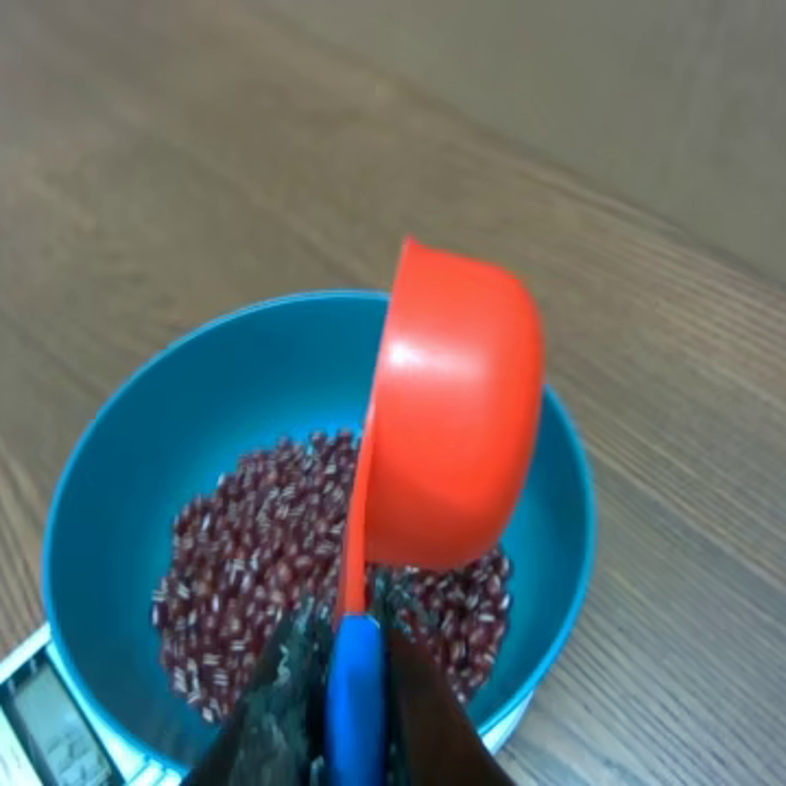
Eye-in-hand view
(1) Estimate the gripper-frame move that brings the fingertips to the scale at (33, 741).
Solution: 0.127 m to the left, 0.159 m down, 0.113 m forward.
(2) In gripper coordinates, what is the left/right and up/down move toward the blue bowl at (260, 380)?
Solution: 0.045 m to the left, 0.044 m down.
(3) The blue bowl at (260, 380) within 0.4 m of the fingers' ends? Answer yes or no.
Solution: Yes.
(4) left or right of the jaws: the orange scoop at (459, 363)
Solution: Right.
